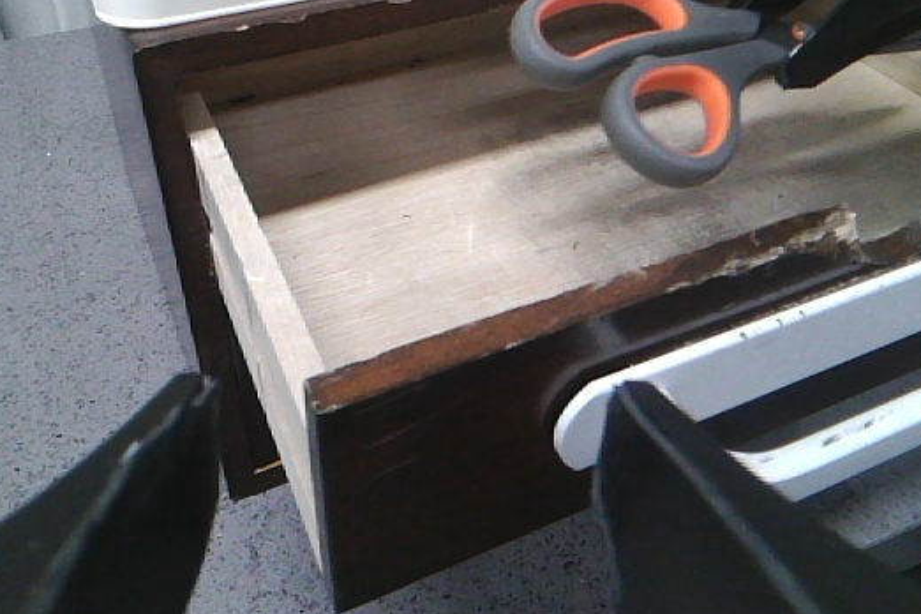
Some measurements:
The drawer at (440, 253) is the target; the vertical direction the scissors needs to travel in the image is down.
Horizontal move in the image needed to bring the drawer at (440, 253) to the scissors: right.
